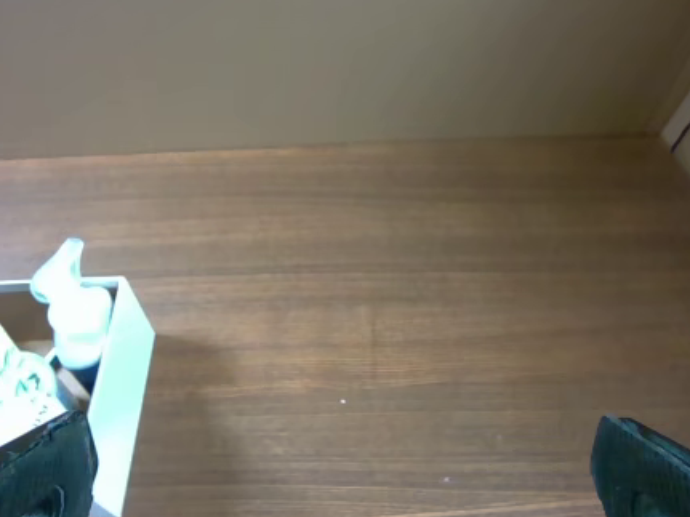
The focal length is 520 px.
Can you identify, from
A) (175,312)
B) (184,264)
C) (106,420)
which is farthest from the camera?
(184,264)

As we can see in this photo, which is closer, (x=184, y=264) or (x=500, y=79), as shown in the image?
(x=184, y=264)

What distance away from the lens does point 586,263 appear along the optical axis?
0.630 meters

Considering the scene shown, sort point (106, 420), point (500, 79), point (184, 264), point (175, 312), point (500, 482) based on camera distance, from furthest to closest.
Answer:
point (500, 79) → point (184, 264) → point (175, 312) → point (500, 482) → point (106, 420)

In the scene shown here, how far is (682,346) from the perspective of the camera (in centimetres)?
55.7

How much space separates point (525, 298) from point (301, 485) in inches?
12.60

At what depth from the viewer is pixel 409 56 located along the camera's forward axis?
656 millimetres

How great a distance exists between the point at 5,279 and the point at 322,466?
43.1 centimetres

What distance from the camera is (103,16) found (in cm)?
58.5

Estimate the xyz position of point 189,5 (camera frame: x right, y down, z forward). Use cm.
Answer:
(-17.5, -28.6, 58.2)

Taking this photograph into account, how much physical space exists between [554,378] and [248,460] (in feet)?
1.035

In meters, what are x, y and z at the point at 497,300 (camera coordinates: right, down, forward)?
(0.175, 0.048, 0.594)

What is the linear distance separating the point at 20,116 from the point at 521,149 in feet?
2.290

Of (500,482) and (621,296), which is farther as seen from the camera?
(621,296)

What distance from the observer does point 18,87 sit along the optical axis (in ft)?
2.134

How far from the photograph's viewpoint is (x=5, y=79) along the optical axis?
64.1 centimetres

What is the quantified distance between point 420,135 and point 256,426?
18.80 inches

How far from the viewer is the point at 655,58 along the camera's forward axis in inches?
26.99

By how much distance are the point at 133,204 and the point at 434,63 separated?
436 millimetres

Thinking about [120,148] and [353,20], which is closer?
[353,20]

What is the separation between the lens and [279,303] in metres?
0.591

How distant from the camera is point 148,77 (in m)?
0.653

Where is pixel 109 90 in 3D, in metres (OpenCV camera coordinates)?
(-0.301, -0.215, 0.664)
